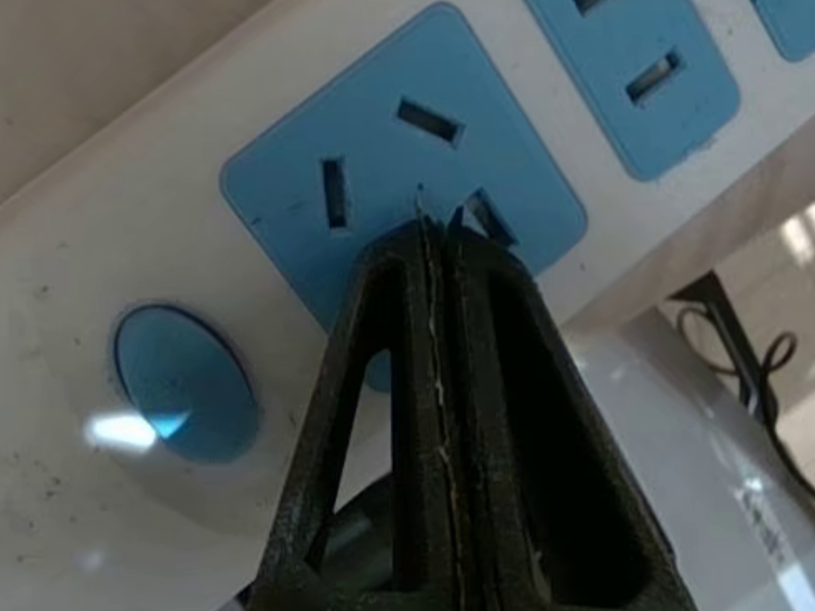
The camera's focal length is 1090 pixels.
<question>If you listed the objects in the order a Hebrew reader scans a line, which comes first, the blue button at <183, 382> or the power strip?</question>
<answer>The power strip</answer>
<question>If objects in the photo were listed from top to bottom, which of the power strip or the blue button at <183, 382> would come later?</question>
<answer>The blue button</answer>
<question>Is there more horizontal room between the power strip and the right edge of the photo than between it and the left edge?</question>
<answer>No</answer>
<question>Which side edge of the image is the blue button at <183, 382> close to, right or left?</question>
<answer>Left</answer>
